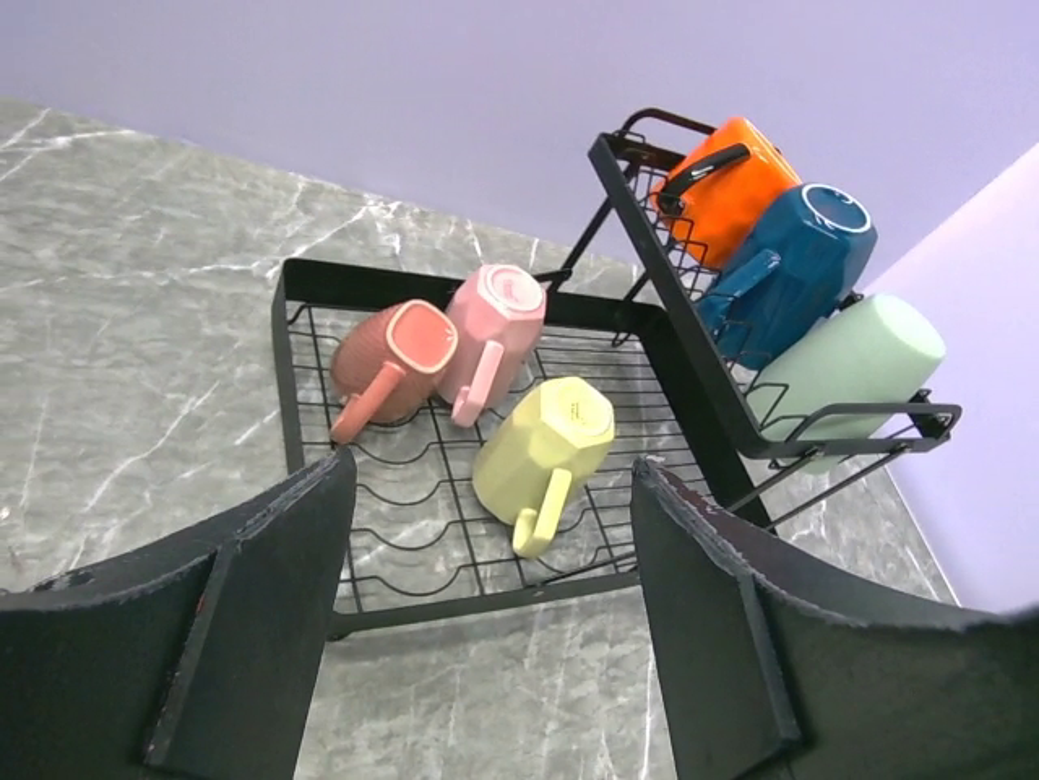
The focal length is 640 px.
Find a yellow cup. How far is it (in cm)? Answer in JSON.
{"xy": [536, 463], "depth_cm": 44.8}
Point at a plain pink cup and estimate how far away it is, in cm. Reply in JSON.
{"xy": [495, 309], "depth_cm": 48.4}
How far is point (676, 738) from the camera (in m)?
0.111
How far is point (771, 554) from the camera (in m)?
0.091
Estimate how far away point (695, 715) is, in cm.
10.1
